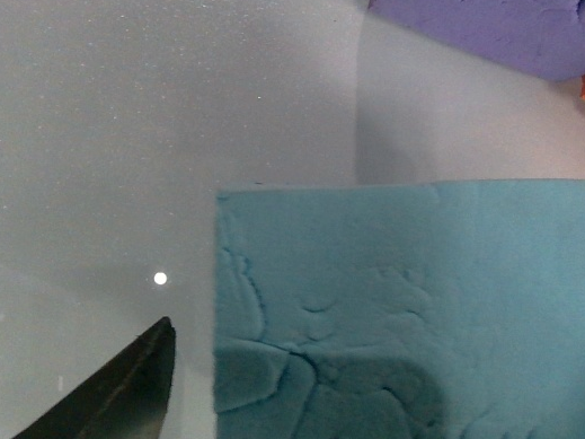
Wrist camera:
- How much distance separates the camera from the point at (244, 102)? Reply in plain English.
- It's roughly 12.0 cm from the lens.
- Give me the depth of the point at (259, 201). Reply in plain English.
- About 6.3 cm.
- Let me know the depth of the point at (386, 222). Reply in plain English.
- 6.2 cm, roughly.
